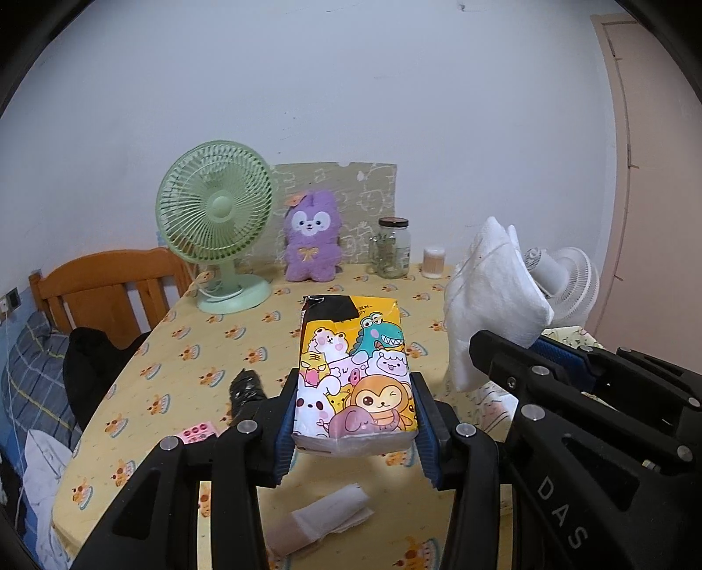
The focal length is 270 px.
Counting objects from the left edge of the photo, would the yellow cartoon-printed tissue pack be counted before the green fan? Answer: No
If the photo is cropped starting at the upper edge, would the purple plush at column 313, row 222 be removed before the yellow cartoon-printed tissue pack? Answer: Yes
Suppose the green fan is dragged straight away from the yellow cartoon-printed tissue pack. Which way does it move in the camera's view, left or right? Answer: Left
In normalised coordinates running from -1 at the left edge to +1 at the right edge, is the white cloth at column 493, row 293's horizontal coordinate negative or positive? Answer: Positive
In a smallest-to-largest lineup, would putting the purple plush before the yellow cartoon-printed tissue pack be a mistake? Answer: Yes
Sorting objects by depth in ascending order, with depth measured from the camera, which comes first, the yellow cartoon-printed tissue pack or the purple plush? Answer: The yellow cartoon-printed tissue pack
